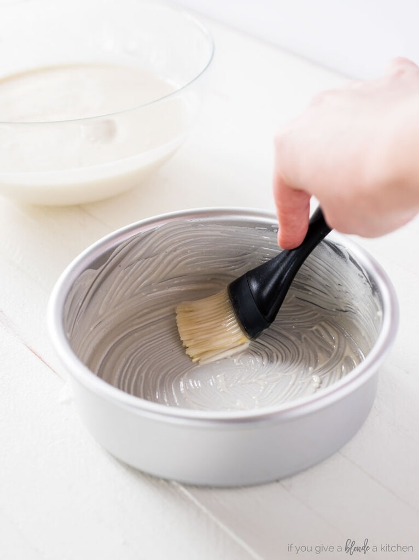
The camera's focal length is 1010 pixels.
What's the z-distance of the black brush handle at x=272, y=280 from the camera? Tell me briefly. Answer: Roughly 46.1cm from the viewpoint.
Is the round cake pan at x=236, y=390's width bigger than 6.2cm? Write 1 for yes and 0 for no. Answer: 1
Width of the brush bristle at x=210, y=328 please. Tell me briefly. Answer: I'd put it at 3.4cm.
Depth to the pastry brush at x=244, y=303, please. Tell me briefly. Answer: It's about 46.8cm away.
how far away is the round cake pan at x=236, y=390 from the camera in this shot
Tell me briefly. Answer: 45.0cm.
